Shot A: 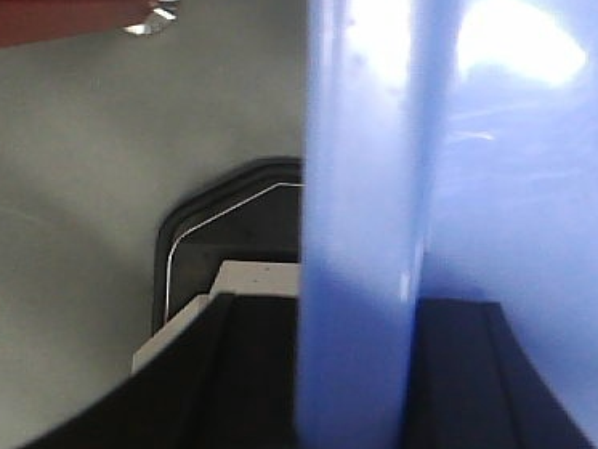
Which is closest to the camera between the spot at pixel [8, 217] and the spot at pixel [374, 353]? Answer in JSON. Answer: {"result": "spot at pixel [374, 353]"}
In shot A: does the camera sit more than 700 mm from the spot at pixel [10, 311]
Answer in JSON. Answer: {"result": true}
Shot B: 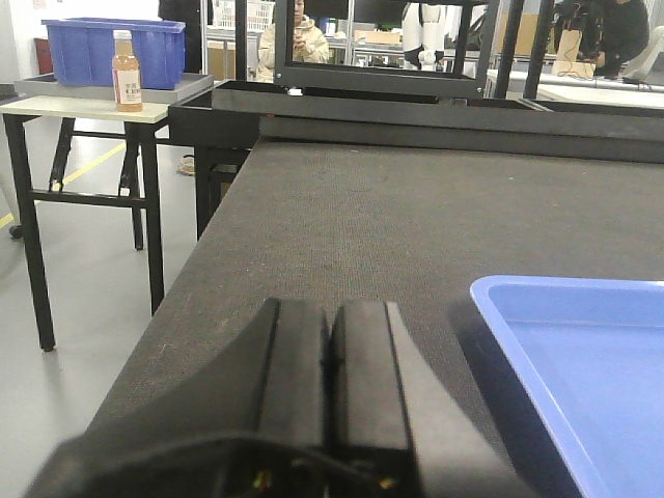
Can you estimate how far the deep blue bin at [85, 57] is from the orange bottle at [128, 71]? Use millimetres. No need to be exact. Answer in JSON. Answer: {"result_mm": 191}
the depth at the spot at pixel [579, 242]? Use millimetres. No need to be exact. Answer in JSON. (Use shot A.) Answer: {"result_mm": 122}
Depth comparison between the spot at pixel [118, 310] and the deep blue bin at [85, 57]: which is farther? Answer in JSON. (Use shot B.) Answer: {"result": "spot at pixel [118, 310]"}
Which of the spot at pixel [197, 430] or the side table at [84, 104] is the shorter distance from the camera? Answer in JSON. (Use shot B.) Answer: {"result": "spot at pixel [197, 430]"}
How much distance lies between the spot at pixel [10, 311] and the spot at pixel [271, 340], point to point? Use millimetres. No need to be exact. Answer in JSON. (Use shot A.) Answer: {"result_mm": 1116}
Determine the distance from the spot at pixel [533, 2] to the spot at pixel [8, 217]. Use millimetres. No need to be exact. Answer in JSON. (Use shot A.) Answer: {"result_mm": 1068}
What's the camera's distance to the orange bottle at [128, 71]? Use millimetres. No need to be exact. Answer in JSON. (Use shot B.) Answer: {"result_mm": 1195}
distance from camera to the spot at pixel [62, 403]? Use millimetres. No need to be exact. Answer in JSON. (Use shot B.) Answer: {"result_mm": 1450}
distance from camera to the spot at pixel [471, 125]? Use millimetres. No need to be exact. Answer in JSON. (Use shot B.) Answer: {"result_mm": 930}
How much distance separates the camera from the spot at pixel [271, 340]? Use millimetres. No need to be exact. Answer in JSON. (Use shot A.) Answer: {"result_mm": 102}
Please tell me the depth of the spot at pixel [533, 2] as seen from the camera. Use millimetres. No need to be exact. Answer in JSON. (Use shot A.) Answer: {"result_mm": 113}
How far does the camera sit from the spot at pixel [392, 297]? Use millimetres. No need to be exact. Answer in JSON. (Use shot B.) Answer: {"result_mm": 432}
